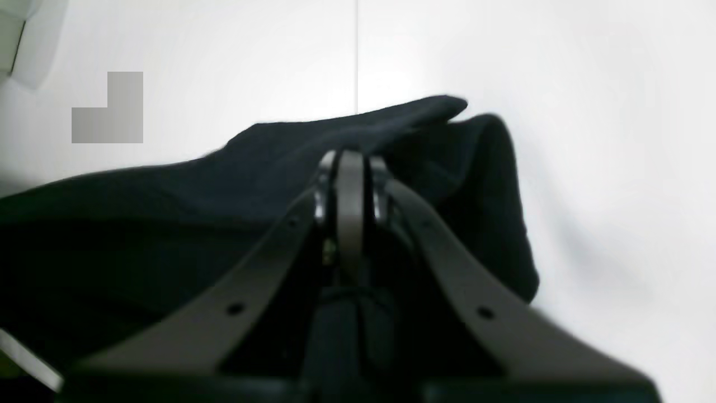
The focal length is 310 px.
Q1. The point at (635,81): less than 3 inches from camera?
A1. No.

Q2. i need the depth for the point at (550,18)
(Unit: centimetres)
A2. 18.4 centimetres.

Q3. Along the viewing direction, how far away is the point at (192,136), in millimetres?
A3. 282 millimetres.

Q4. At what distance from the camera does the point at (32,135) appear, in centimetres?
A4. 39.8 centimetres.

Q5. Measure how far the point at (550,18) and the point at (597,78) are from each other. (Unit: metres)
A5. 0.047 metres.

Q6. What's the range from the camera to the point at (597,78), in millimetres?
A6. 172 millimetres.

